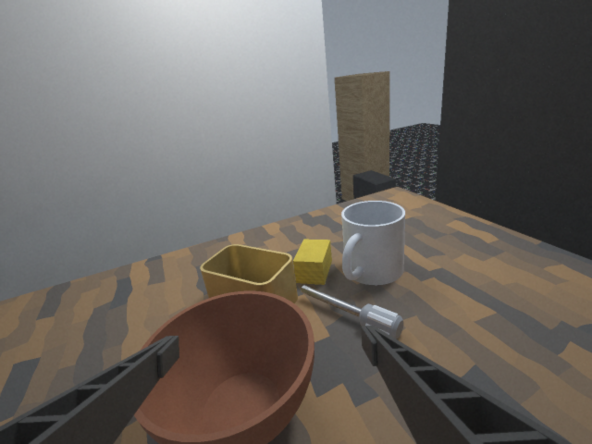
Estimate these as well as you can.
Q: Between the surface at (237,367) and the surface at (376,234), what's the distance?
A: ~20 centimetres
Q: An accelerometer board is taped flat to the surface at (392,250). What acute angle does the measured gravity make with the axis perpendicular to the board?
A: ~90 deg
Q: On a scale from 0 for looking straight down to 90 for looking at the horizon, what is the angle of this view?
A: ~65 deg
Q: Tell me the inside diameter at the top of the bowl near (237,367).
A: ~13 centimetres
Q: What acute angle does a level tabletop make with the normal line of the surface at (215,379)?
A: ~41 deg
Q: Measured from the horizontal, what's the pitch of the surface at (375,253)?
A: ~90 deg
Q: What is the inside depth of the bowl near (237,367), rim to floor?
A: ~7 centimetres
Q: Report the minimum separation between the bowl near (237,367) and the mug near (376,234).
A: ~10 centimetres
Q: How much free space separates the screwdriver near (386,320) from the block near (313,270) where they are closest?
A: ~2 centimetres
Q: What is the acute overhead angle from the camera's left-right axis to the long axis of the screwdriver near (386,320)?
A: ~40 deg
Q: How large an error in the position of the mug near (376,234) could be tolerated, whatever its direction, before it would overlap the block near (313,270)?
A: ~2 centimetres
